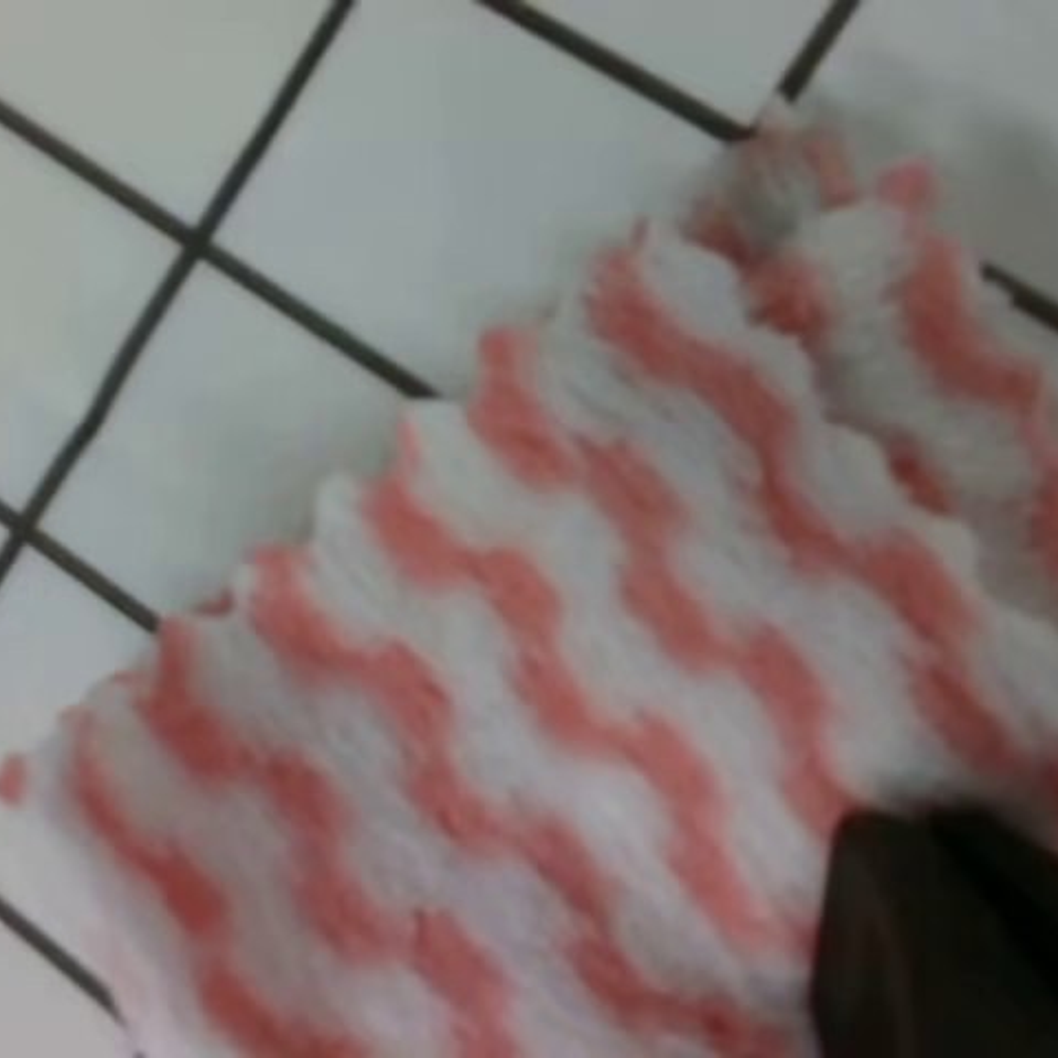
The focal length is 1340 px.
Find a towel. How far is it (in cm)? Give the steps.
Position in the image: (492, 776)
Endpoints: (399, 436), (808, 969)
Size in pixels = √((808 - 399)² + (969 - 436)²) = 672 px
Real size ≈ 6.2 cm
Distance = focal length × real size / size in pixels = 1340 × 6.2 / 672 = 12.4 cm
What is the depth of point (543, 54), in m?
0.151
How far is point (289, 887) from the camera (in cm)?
13.3
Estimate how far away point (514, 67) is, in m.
0.151
